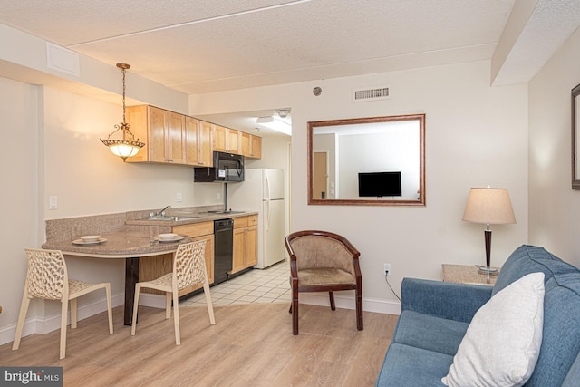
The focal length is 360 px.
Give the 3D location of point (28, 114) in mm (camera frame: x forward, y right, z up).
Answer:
(3074, -2214, 668)

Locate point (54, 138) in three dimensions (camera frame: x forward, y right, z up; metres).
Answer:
(3.21, -2.08, 0.49)

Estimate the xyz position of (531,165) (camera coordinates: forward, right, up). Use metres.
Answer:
(3.03, 2.02, 0.23)

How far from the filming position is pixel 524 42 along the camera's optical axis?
223 cm

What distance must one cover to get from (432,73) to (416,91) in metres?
0.21

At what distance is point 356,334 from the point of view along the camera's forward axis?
307cm

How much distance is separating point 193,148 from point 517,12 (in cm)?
349

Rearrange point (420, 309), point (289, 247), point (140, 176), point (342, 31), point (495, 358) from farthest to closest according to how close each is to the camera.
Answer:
point (140, 176) → point (289, 247) → point (342, 31) → point (420, 309) → point (495, 358)

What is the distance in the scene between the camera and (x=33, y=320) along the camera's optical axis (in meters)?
3.11

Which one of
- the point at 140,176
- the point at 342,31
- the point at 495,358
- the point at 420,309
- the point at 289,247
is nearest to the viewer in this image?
the point at 495,358

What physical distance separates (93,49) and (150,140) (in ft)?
3.48

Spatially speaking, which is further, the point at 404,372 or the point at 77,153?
the point at 77,153

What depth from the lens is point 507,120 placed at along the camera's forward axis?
3.18 m

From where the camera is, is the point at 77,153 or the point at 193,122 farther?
the point at 193,122

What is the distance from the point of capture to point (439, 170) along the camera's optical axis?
3.40m

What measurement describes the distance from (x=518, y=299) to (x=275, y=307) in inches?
109

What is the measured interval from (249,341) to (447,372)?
1.80 m

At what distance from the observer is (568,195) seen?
85.8 inches

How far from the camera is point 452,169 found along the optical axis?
336 cm

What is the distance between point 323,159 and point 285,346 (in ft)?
6.20

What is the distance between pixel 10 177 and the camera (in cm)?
294

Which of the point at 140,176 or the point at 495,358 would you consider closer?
the point at 495,358

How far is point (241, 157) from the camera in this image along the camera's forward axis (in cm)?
562
